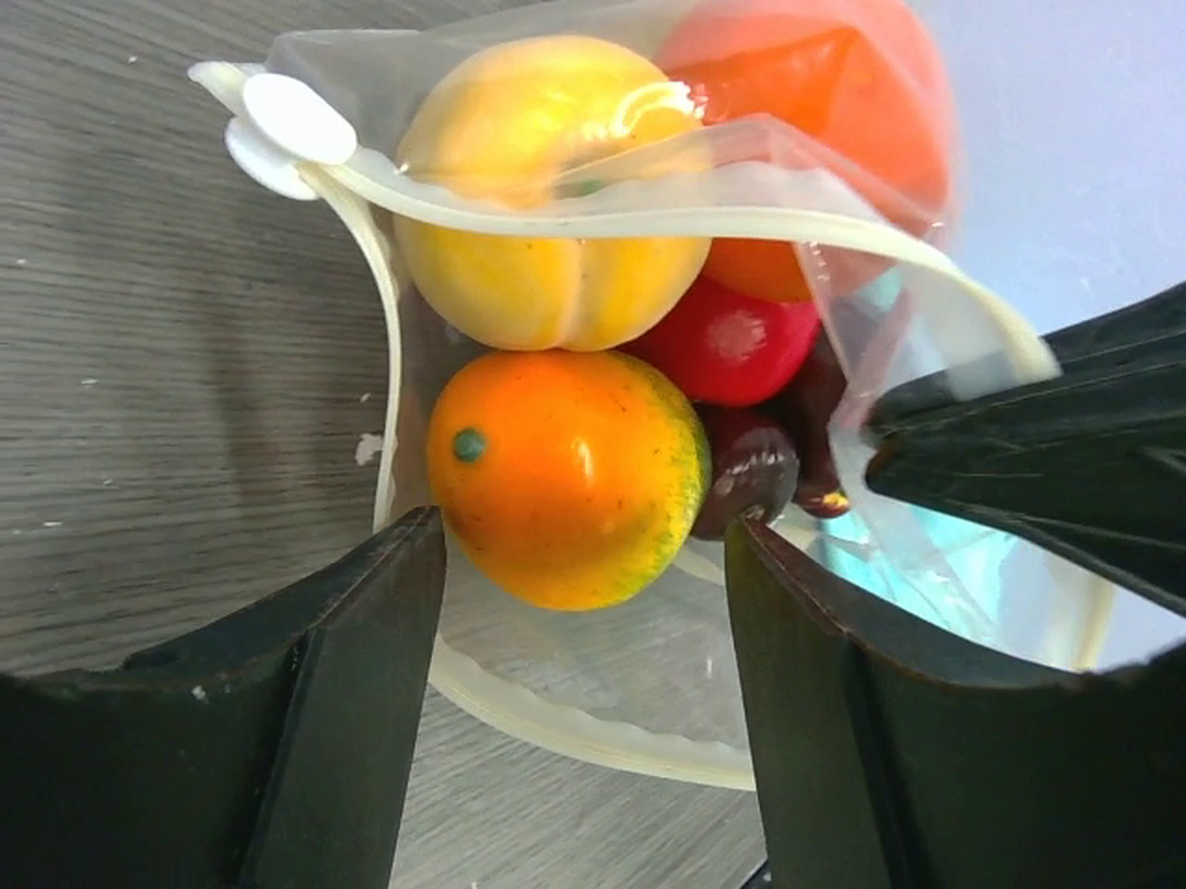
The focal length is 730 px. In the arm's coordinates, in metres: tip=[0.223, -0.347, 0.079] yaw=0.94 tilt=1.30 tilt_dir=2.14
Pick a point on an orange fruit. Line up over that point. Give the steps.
Orange fruit: at (556, 473)
Going straight down, the gripper lands at: (582, 530)
Gap right in the picture ≈ -0.014 m
Gap up in the picture ≈ 0.009 m
Picture right, in the arm's axes = (cos(yaw), sin(yaw)) = (cos(0.94), sin(0.94)) = (0.590, 0.808)
Picture up, in the arm's axes = (-sin(yaw), cos(yaw)) = (-0.808, 0.590)
Move = gap right × picture right + gap up × picture up = -0.014 × (0.590, 0.808) + 0.009 × (-0.808, 0.590) = (-0.016, -0.006) m
Goal = tip + move = (0.223, -0.347) + (-0.016, -0.006) = (0.207, -0.353) m
Length of the move = √((-0.016)² + (-0.006)²) = 0.017 m
Lined up already (within 0.02 m)? 0.017 < 0.02, so yes
